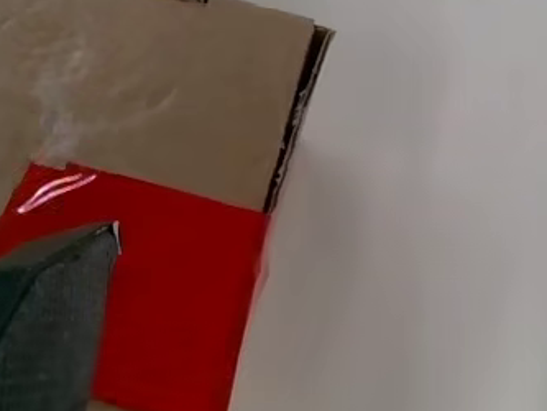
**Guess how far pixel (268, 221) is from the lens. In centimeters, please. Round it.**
12

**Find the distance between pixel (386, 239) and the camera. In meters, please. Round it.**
0.18

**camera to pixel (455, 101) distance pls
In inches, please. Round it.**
8

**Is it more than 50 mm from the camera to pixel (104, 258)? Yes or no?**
yes

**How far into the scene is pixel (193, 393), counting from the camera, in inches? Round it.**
4

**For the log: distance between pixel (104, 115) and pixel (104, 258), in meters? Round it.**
0.04

